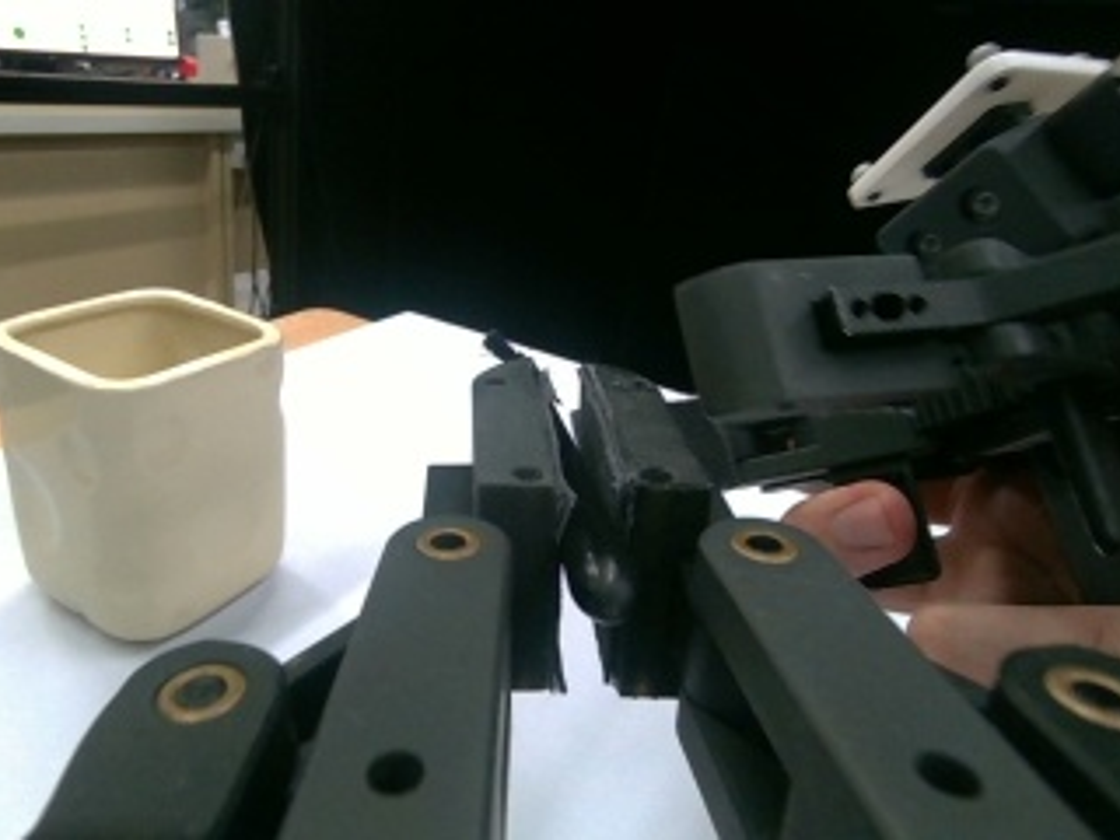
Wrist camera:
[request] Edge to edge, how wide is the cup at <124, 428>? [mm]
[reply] 94 mm
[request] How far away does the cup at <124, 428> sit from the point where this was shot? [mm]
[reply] 236 mm
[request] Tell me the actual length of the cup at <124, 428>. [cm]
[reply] 13.4 cm
